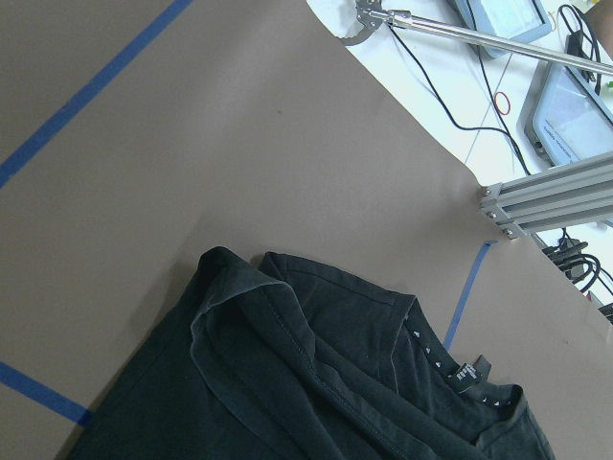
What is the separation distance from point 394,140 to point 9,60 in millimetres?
343

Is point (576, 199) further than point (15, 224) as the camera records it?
Yes

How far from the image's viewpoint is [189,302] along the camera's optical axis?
332mm

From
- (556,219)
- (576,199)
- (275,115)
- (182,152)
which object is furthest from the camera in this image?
(556,219)

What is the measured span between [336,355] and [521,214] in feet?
0.880

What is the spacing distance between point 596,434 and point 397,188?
42.2 centimetres

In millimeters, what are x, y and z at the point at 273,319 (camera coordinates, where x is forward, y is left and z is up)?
(355, 27, -69)

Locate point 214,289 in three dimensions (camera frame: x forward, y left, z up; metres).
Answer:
(0.325, 0.068, -0.042)

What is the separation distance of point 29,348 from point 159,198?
0.132 m

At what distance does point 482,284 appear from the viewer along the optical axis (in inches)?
19.87

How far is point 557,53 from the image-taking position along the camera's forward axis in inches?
30.17

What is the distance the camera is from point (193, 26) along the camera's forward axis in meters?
0.379

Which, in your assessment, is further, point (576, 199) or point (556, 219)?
point (556, 219)

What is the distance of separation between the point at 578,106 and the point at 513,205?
1.607 ft

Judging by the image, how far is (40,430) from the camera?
0.915 feet

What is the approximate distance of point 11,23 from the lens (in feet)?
1.014

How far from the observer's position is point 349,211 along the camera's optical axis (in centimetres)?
42.9

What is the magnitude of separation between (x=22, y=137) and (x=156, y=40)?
13.0 centimetres

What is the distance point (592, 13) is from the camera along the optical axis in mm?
1172

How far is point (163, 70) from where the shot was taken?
0.359m

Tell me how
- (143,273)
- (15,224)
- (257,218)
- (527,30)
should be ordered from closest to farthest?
(15,224)
(143,273)
(257,218)
(527,30)

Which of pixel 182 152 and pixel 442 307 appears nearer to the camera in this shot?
pixel 182 152

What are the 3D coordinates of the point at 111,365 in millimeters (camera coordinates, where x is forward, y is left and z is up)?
(306, 134, -91)
